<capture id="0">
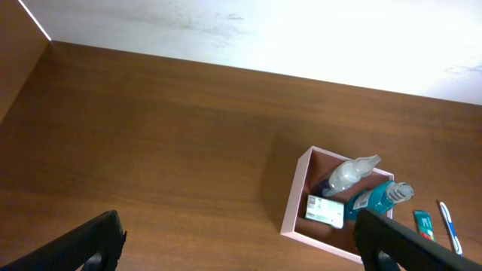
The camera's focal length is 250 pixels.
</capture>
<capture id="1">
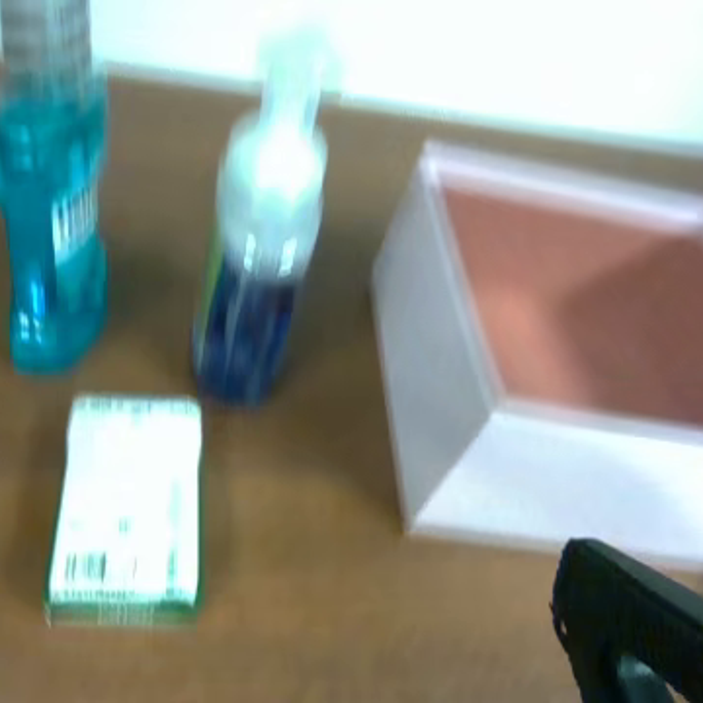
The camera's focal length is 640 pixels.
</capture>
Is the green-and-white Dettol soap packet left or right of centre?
Left

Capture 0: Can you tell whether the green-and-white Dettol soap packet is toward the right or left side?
Right

